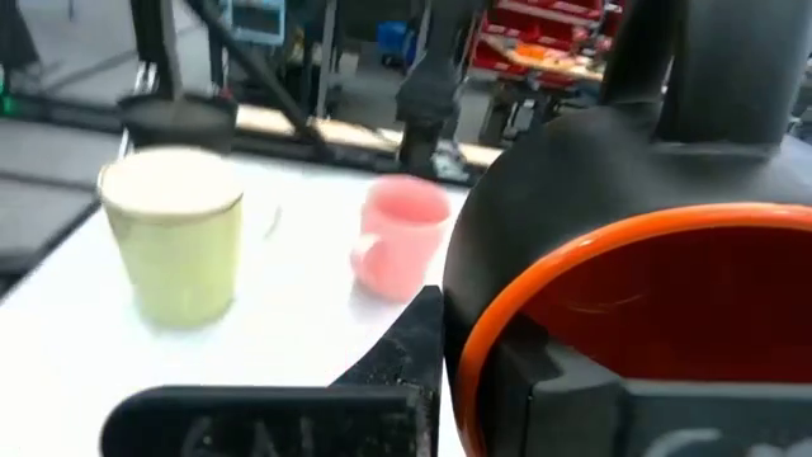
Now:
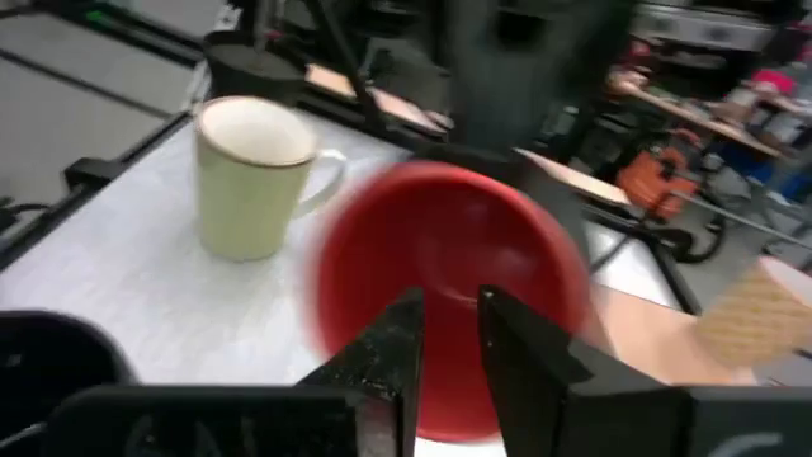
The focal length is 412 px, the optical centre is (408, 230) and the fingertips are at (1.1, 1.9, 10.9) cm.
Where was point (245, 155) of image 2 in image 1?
[162, 211]
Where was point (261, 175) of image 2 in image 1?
[187, 229]
